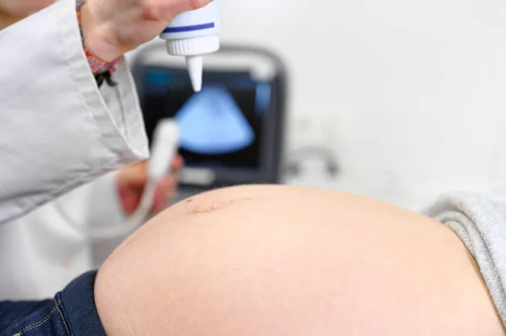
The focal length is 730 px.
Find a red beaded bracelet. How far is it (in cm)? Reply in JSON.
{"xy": [93, 58], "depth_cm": 60.0}
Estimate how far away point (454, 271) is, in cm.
57.7
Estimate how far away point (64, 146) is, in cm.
60.9
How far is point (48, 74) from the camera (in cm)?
60.0
